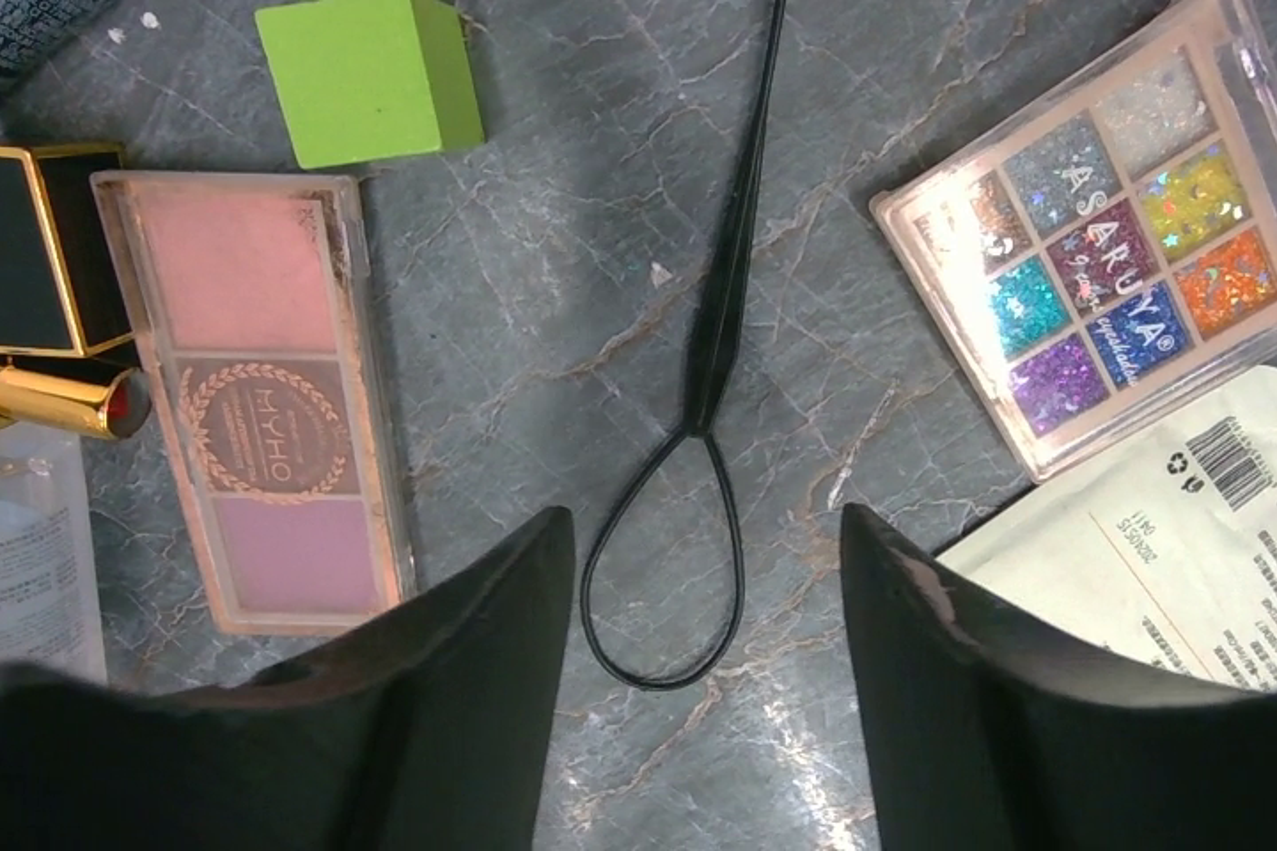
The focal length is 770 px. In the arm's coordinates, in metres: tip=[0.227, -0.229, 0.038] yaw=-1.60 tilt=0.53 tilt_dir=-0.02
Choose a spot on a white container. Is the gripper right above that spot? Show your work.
White container: at (25, 616)
Where the gripper would land: (705, 466)
Gap right in the image ≈ -0.141 m
Gap up in the image ≈ -0.022 m
Image right, in the arm's axes = (cos(yaw), sin(yaw)) = (cos(-1.60), sin(-1.60)) = (-0.029, -1.000)
Image up, in the arm's axes = (-sin(yaw), cos(yaw)) = (1.000, -0.029)
Move = gap right × image right + gap up × image up = -0.141 × (-0.029, -1.000) + (-0.022) × (1.000, -0.029) = (-0.018, 0.142) m
Goal = tip + move = (0.227, -0.229) + (-0.018, 0.142) = (0.209, -0.087) m
Distance to move = √((-0.018)² + 0.142²) = 0.143 m
Lined up (within 0.02 m)? 0.143 ≥ 0.02, so no
